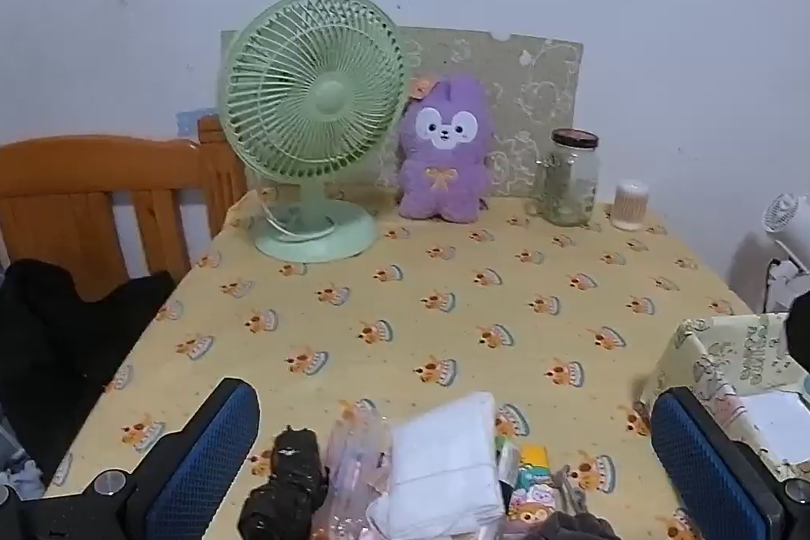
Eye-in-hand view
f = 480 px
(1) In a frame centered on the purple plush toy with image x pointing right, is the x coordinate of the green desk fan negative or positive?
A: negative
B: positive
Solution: A: negative
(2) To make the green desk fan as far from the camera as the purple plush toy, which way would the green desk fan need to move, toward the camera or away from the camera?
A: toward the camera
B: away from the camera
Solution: B: away from the camera
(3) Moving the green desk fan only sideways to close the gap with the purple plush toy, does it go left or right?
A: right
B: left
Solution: A: right
